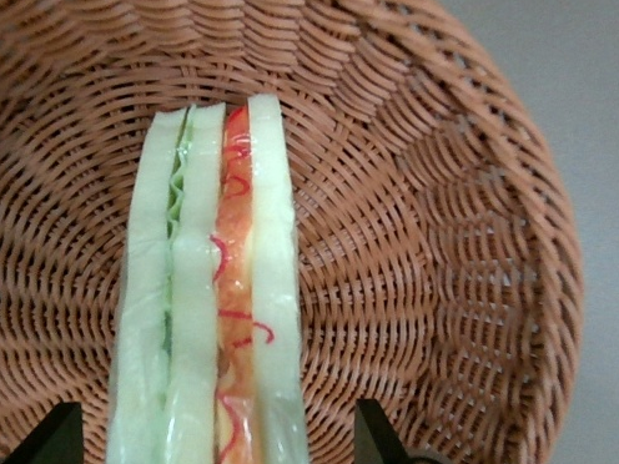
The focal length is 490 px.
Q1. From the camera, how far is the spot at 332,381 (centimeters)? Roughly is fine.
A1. 22

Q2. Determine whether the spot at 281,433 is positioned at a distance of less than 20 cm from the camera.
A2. Yes.

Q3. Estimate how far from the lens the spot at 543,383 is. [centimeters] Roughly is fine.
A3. 18

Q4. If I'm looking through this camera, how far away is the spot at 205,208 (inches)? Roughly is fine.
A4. 6

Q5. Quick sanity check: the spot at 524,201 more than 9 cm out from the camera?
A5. Yes.

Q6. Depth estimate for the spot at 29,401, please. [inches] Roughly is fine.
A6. 8

